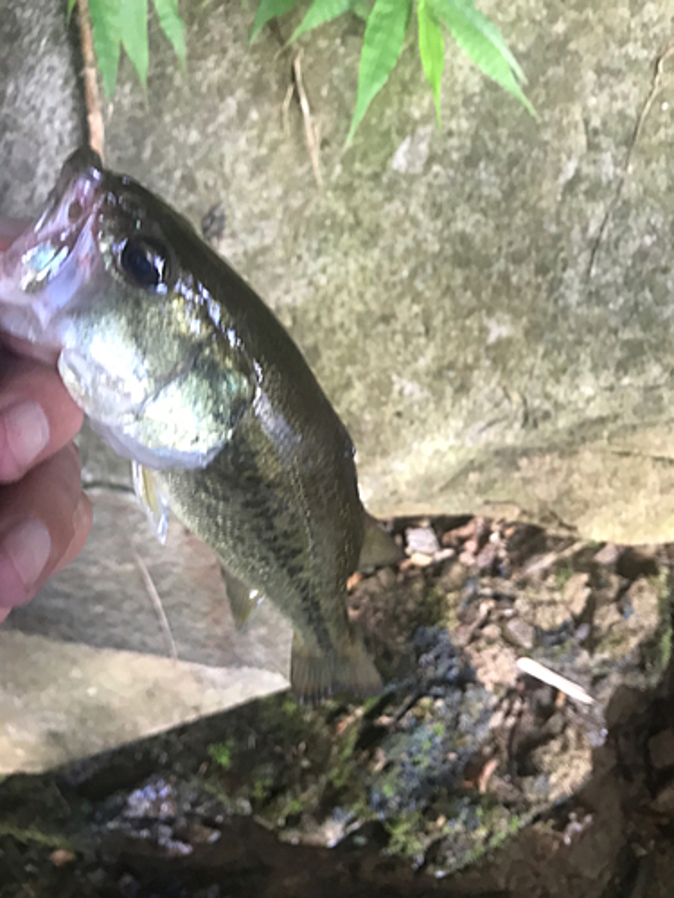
Q1. Set the gripper width for the white stick seen at (554, 679): how wide is it? Tell me briefly.
A1. Just about 7 millimetres.

Q2. How much length does the white stick seen at (554, 679) have? Tell me briefly.
A2. 44 millimetres.

Q3. Please, the length of the small twig seen at (308, 121)? Tell me briefly.
A3. I'd say 58 millimetres.

Q4. Which is the far one, the white stick seen at (554, 679) or the small twig seen at (308, 121)? Tell me briefly.
A4. The farther one is the white stick.

